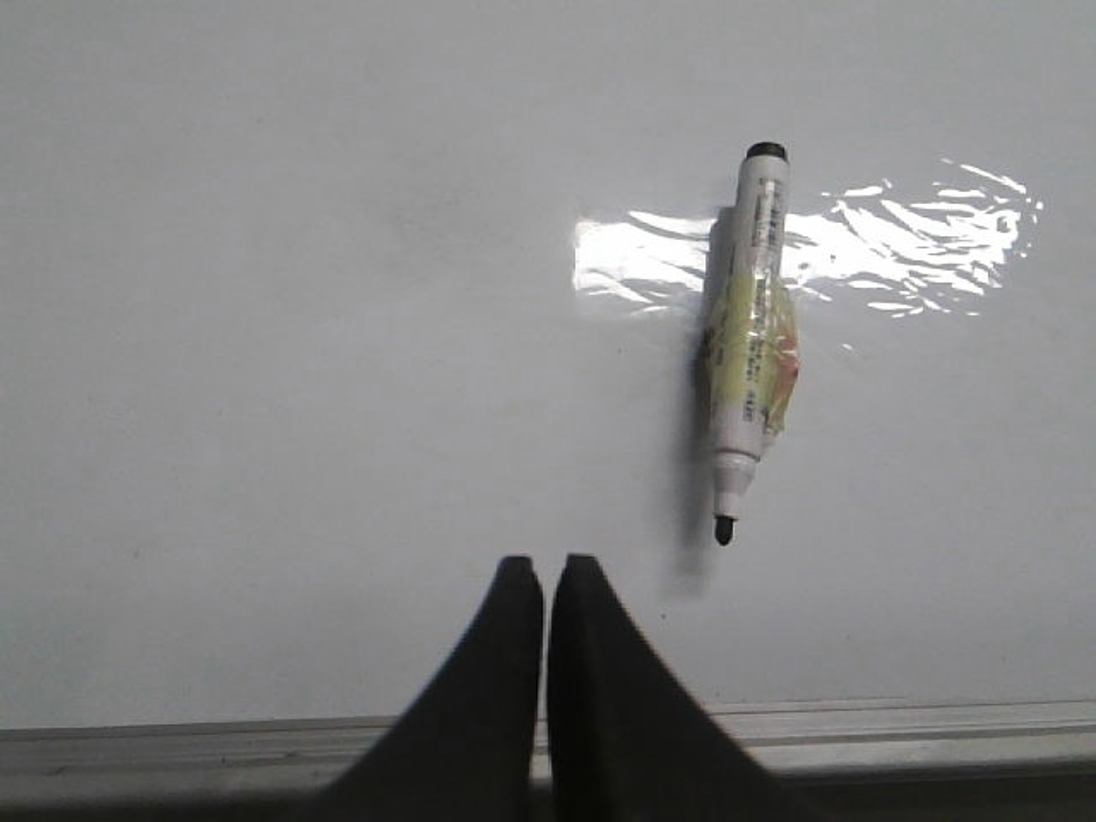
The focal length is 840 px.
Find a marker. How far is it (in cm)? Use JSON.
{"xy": [750, 329], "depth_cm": 24.7}
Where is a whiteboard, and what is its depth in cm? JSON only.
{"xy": [321, 372], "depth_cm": 26.3}
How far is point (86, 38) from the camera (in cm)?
29.2
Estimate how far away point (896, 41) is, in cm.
31.4
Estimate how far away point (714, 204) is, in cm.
29.0
